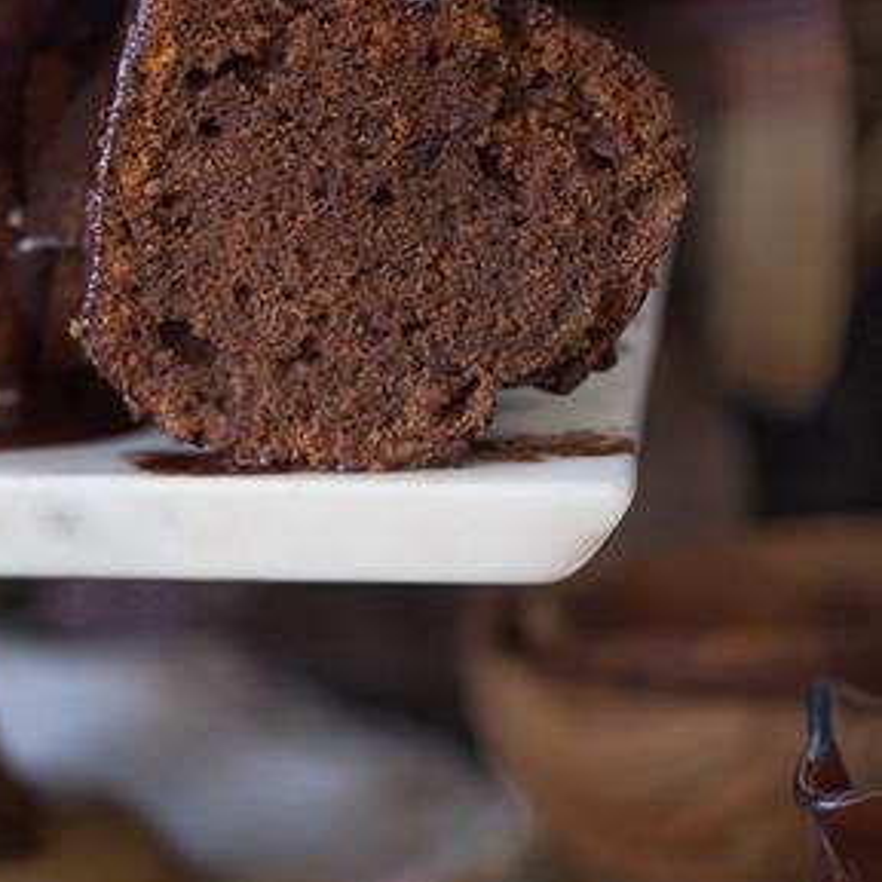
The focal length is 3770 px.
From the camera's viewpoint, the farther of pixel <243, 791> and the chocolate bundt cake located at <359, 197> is pixel <243, 791>.
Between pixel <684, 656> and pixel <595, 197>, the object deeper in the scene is pixel <684, 656>.
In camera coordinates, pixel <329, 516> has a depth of 51.8 cm.
